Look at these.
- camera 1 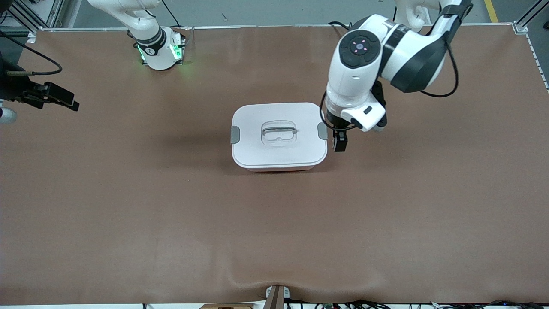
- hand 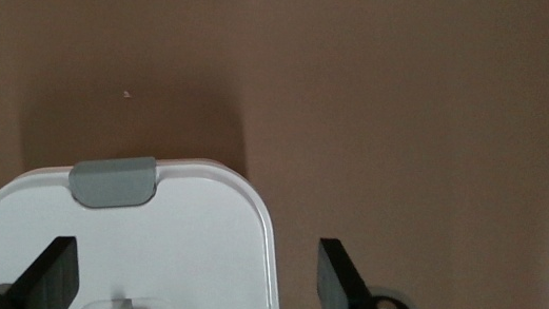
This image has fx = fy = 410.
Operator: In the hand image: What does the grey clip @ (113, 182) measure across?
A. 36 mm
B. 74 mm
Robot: A
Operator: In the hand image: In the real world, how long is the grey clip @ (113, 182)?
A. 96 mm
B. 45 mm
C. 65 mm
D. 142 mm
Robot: C
